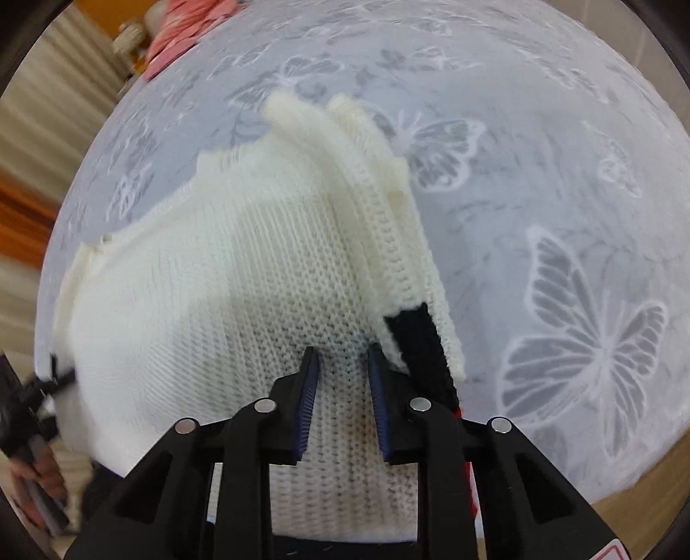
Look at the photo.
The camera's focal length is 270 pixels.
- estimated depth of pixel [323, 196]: 6 in.
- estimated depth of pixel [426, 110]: 7 in.
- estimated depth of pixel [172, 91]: 14 in.
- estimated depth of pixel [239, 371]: 5 in.
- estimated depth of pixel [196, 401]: 5 in.
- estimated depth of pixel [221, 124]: 9 in.
